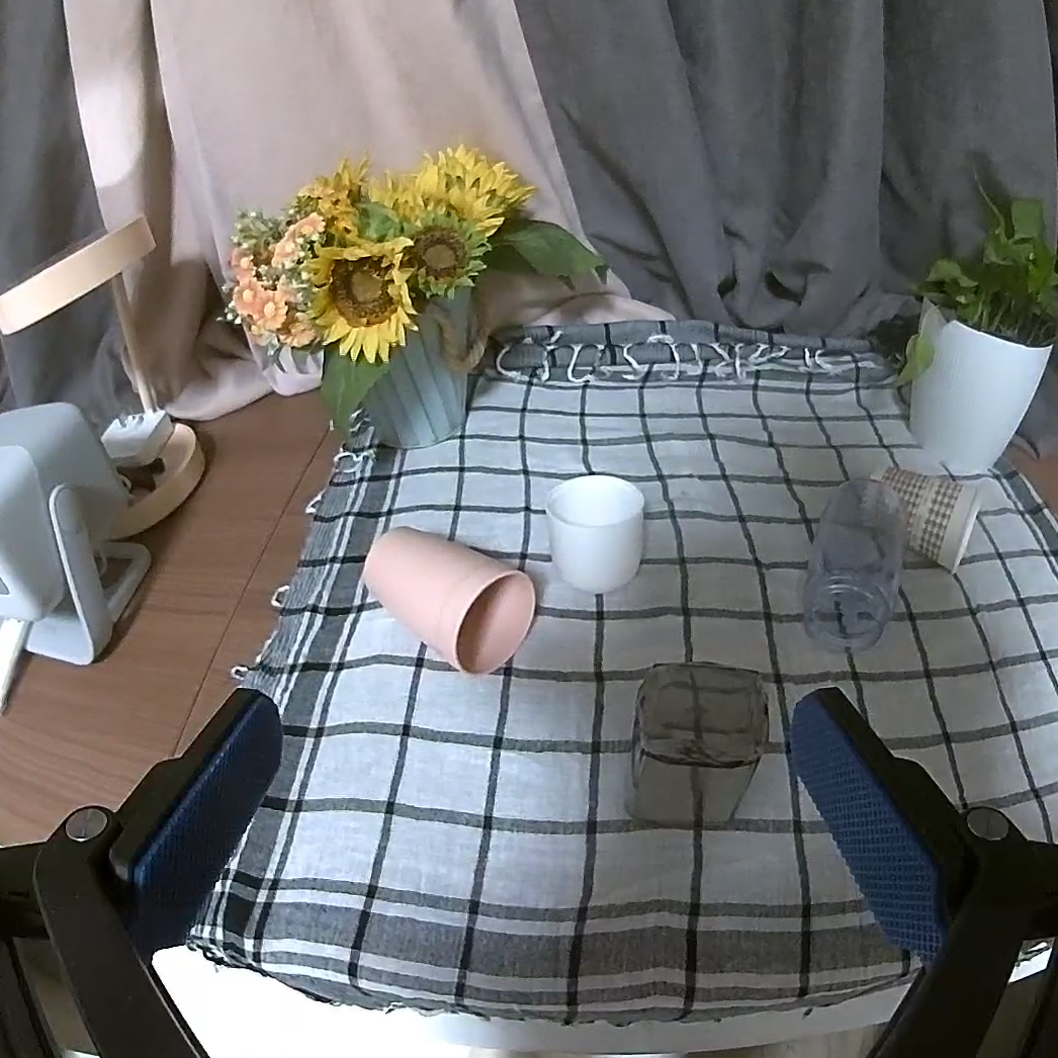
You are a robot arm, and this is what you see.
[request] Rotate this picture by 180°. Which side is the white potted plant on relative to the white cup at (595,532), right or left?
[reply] left
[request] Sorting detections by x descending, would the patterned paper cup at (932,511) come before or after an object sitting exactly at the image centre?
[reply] before
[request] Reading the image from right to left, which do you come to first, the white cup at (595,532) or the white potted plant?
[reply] the white potted plant
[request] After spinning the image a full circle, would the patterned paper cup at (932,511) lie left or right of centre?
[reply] right
